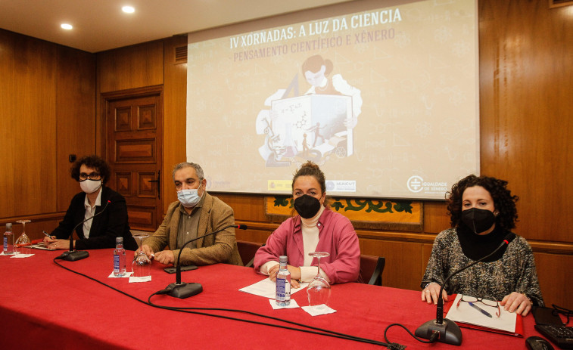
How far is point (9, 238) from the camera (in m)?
2.408
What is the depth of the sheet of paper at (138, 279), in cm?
183.8
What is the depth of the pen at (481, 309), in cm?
139.7
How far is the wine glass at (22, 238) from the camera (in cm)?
250.8
